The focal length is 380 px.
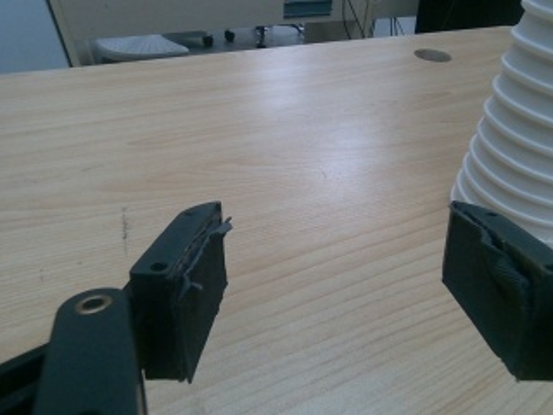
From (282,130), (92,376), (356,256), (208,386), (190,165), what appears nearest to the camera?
(92,376)

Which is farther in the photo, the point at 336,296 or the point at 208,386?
the point at 336,296

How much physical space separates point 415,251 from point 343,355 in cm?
8.3

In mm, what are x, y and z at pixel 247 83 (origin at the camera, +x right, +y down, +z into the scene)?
(-30, -131, 400)

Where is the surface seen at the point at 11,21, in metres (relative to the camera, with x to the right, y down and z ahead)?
(-0.833, -0.585, 1.218)

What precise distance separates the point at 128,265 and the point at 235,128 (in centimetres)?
16.1

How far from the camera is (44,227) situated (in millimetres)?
233

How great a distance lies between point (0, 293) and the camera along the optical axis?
0.20 m

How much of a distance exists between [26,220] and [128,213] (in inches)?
2.37

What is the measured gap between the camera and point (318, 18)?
5.071 feet

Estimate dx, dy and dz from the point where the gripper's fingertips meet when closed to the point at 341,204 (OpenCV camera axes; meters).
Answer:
(0.028, -0.009, 0.139)

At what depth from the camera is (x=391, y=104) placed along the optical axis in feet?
1.21

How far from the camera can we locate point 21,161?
0.28m

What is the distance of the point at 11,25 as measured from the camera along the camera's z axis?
122.3 cm

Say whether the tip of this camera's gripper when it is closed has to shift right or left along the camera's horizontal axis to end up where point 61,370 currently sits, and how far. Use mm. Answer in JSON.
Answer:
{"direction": "left", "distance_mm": 46}

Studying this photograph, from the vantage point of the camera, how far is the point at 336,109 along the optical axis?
1.176 feet

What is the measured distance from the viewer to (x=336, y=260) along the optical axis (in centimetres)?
21.4

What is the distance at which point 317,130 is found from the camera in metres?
0.33

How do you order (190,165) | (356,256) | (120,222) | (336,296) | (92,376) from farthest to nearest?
1. (190,165)
2. (120,222)
3. (356,256)
4. (336,296)
5. (92,376)

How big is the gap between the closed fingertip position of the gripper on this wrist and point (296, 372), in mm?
83

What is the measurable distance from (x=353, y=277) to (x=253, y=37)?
227.8cm

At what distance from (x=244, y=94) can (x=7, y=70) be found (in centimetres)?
130.7

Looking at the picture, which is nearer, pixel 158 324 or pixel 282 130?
pixel 158 324

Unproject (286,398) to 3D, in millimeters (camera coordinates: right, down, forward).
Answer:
(4, 80, 156)

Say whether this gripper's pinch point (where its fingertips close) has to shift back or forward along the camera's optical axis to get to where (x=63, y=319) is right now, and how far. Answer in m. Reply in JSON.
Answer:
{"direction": "back", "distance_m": 0.048}

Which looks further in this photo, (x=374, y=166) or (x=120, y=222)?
(x=374, y=166)

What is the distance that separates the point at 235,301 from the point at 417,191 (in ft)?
0.50
